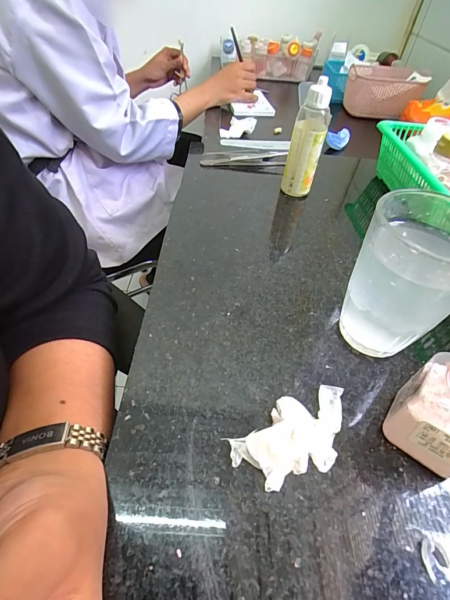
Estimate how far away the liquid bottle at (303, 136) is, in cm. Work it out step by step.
Edge pixels: (324, 75), (291, 197)
Real span ≈ 12.6 cm
Apparent span = √((324 - 291)² + (197 - 75)²) = 126 px
Focal length ≈ 330 px
Distance from the camera = focal length × real span / apparent span = 330 × 12.6 / 126 = 33.0 cm
